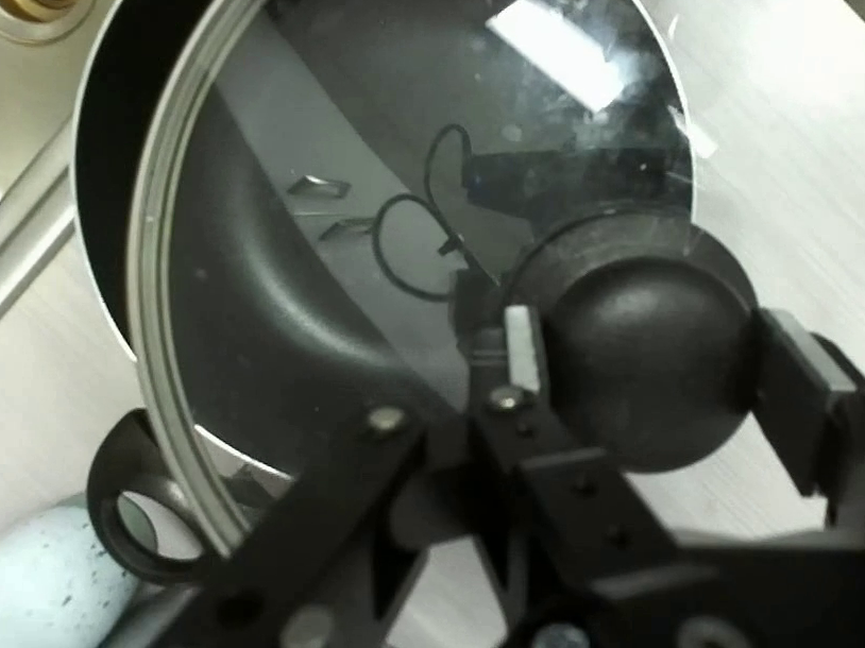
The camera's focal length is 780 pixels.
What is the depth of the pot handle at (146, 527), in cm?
34.4
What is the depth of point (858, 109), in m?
0.38
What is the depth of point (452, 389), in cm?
21.1
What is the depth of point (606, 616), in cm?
7.9
